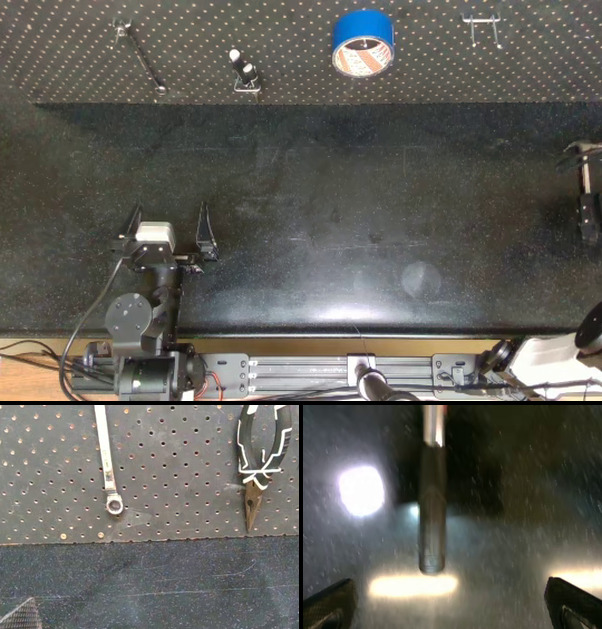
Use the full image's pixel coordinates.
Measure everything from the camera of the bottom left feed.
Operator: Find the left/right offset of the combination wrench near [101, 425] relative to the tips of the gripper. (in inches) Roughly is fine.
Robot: 3 in left, more or less.
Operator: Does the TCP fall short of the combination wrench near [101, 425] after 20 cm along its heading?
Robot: yes
